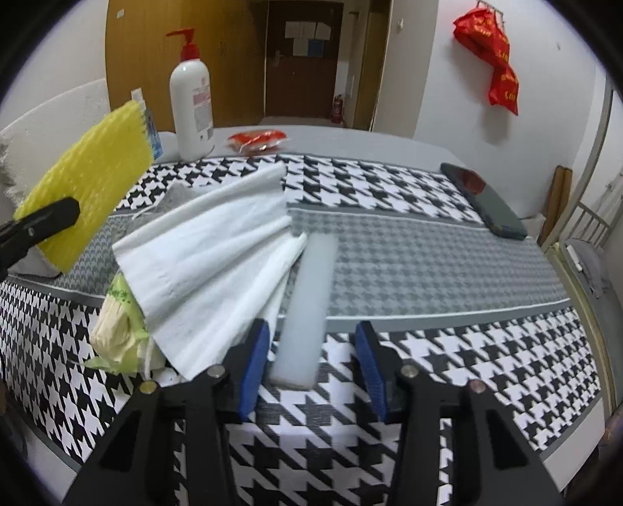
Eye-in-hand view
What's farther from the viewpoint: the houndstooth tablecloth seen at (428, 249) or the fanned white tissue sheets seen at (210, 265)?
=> The houndstooth tablecloth.
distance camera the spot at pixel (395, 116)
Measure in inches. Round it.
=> 49 in.
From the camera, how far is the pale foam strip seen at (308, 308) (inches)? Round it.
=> 5 in.
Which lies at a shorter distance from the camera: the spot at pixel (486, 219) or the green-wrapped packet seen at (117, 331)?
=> The green-wrapped packet seen at (117, 331).
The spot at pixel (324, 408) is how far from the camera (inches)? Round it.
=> 4 in.
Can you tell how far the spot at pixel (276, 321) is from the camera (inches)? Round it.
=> 5 in.
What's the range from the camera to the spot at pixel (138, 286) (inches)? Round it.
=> 3 in.
